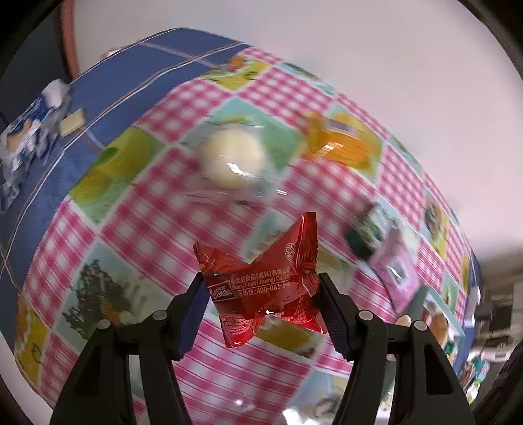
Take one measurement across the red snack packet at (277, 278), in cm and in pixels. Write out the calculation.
Actual size: about 5.8 cm
Edge pixels: (208, 290), (316, 272)
Size in pixels = sqrt((316 - 208)^2 + (290 - 272)^2) = 109 px
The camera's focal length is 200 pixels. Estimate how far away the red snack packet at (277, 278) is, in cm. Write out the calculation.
Depth = focal length * actual size / size in pixels = 200 * 5.8 / 109 = 10.6 cm
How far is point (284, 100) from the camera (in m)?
0.263
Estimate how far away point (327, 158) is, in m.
0.242
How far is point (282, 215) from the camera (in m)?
0.205
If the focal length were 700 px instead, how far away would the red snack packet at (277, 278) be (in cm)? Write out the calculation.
Depth = focal length * actual size / size in pixels = 700 * 5.8 / 109 = 37.2 cm
